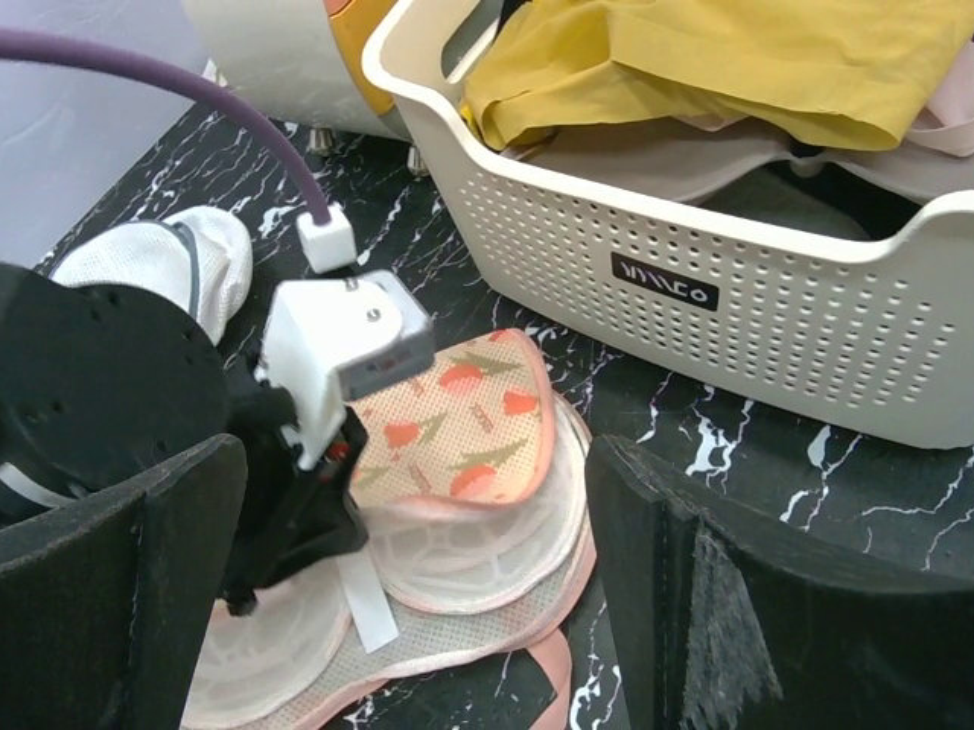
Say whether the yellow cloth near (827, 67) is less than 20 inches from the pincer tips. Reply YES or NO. YES
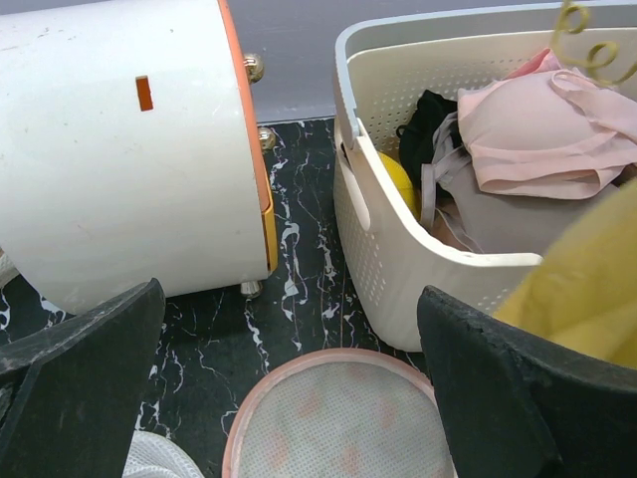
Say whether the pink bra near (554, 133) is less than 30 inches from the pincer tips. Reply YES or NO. YES
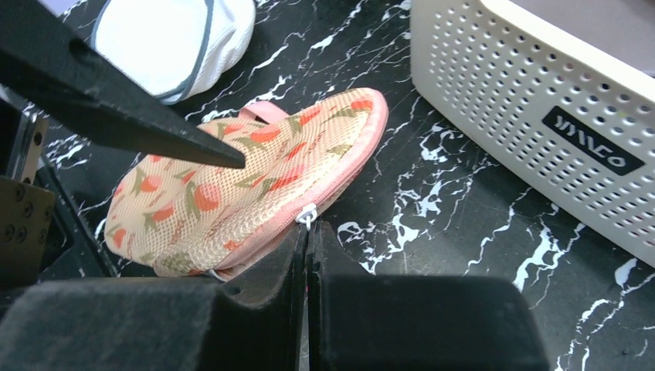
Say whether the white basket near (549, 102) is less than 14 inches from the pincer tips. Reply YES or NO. YES
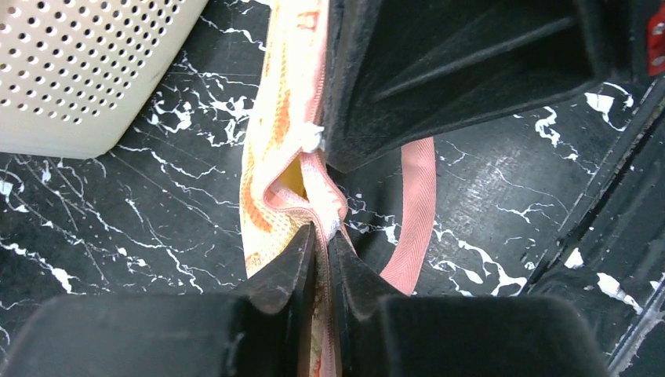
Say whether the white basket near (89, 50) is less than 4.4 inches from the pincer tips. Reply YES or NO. NO
